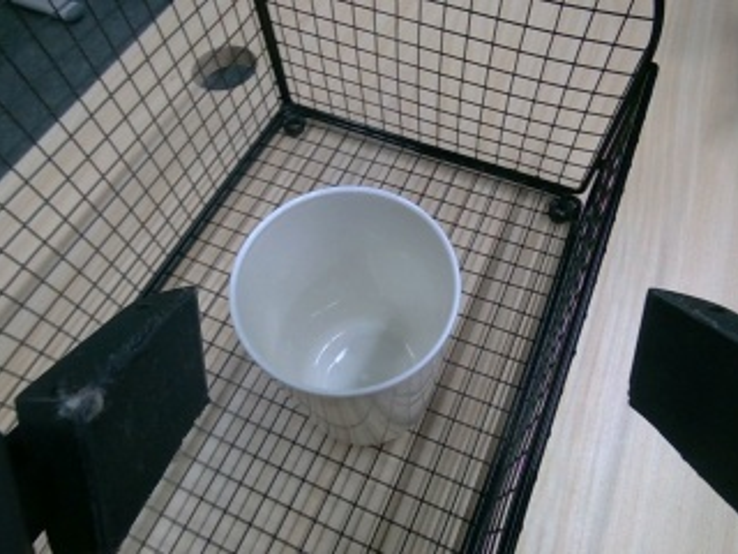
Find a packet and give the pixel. The camera can't see the packet from here.
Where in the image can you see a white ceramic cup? x=347, y=312
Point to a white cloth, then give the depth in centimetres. I don't see the white cloth anywhere in the frame.
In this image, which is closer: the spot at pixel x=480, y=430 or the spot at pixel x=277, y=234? the spot at pixel x=277, y=234
